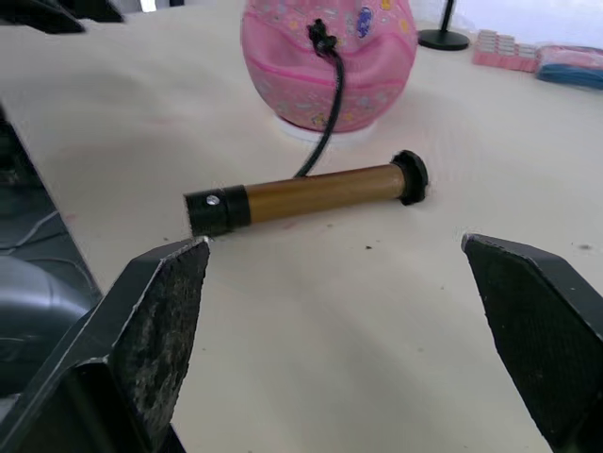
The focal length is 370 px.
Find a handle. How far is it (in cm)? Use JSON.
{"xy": [219, 211], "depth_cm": 25.9}
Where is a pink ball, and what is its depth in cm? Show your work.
Location: (375, 30)
Opposite edges: (247, 66), (411, 66)
Size in the image = 411 − 247 = 164 px
True size ≈ 15.4 cm
Distance from the camera = focal length × true size ÷ size in the image = 370 × 15.4 ÷ 164 = 34.7 cm
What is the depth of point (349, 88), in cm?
32.1
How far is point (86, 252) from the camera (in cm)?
26.3
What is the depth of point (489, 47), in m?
0.612
